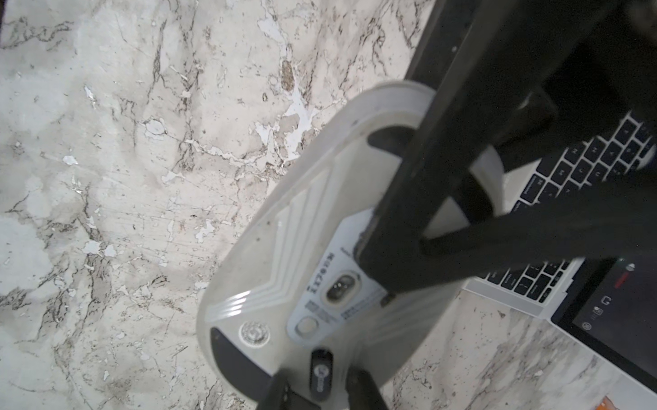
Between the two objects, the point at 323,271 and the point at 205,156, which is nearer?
the point at 323,271

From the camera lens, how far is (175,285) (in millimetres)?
232

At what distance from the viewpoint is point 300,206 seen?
0.240 ft

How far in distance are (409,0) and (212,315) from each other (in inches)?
8.68

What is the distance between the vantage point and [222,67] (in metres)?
0.197

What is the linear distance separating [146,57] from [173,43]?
19 mm

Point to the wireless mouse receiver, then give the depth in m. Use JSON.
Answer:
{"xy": [321, 373], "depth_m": 0.087}

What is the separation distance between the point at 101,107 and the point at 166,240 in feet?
0.300

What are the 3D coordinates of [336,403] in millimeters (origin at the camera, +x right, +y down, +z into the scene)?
(2, 61, 97)

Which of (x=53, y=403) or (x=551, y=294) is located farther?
(x=551, y=294)

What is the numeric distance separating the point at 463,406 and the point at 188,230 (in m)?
0.360

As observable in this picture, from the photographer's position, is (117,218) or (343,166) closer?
(343,166)

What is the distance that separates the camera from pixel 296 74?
0.686ft

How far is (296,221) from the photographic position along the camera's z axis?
74 millimetres

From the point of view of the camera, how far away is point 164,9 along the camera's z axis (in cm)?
18.1

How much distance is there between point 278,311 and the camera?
8.3 centimetres

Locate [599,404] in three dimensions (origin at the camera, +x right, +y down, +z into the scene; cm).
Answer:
(36.9, 25.6, 42.3)

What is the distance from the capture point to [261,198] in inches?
8.96
